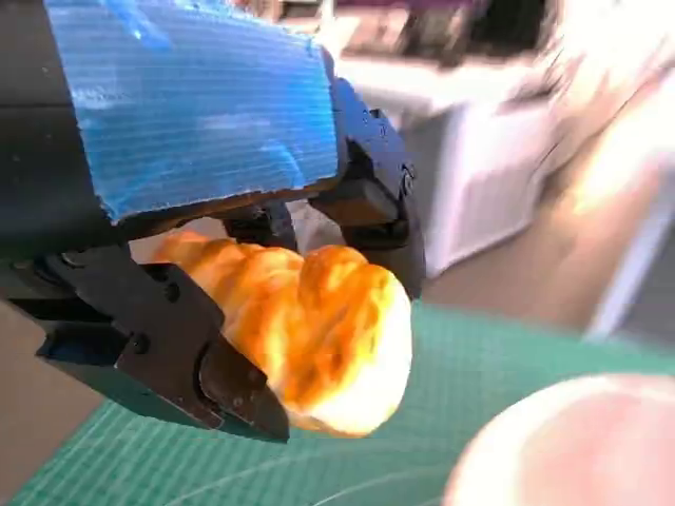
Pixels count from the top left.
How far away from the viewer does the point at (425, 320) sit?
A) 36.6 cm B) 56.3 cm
A

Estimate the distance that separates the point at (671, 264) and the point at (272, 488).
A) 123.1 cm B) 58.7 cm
A

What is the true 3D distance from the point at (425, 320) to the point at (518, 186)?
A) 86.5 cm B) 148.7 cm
B

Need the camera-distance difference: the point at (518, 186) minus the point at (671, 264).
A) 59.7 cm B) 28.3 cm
A

